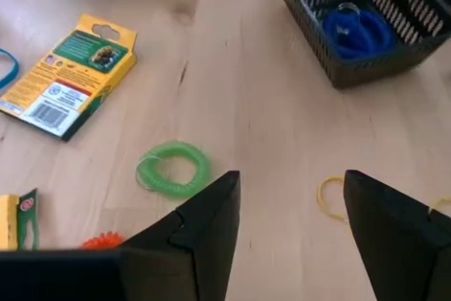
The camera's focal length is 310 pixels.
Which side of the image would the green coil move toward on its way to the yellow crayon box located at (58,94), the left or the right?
Left
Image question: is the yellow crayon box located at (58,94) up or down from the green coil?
Up
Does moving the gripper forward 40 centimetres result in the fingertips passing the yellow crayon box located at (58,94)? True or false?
True
